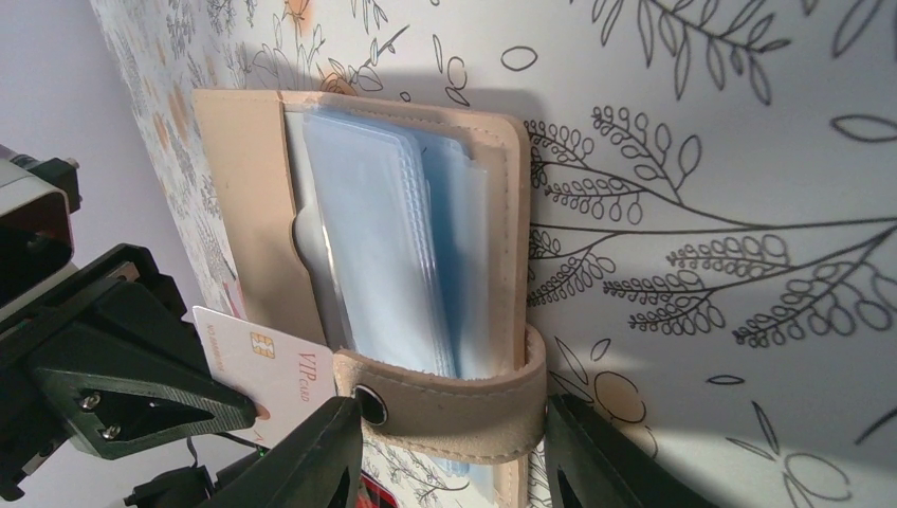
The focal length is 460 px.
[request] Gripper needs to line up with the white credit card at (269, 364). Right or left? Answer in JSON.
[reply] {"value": "left"}
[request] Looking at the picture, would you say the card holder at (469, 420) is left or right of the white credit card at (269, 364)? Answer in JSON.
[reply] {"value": "right"}
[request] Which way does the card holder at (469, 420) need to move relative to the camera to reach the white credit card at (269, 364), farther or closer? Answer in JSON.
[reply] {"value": "farther"}
